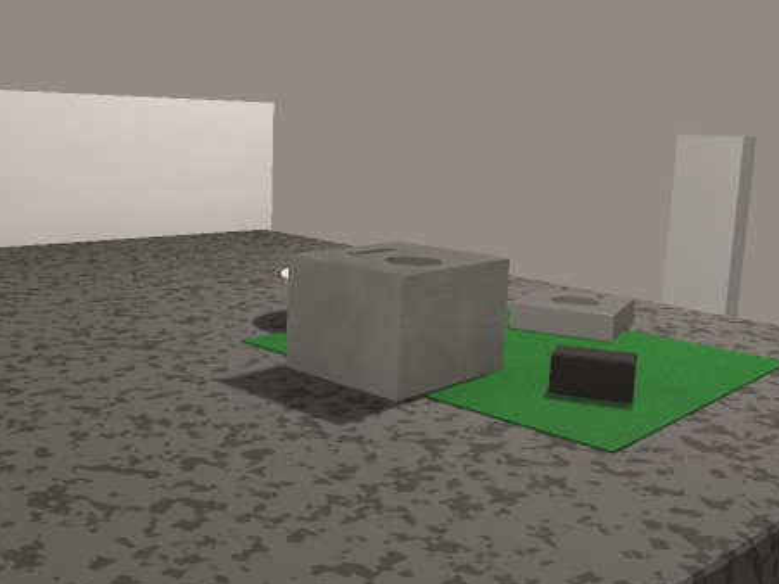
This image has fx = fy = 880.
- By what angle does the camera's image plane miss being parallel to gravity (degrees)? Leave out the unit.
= 11
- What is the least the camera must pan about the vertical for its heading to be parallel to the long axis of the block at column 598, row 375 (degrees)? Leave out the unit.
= 73
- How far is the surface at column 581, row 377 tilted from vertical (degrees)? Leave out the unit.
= 0
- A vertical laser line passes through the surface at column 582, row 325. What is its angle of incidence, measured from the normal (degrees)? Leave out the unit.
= 90
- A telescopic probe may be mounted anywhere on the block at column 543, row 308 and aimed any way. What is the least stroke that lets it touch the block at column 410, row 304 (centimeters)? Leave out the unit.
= 10.9
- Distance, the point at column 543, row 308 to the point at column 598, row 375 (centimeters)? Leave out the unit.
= 17.6
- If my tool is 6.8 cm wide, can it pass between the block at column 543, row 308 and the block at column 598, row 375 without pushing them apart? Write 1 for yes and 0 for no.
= 1
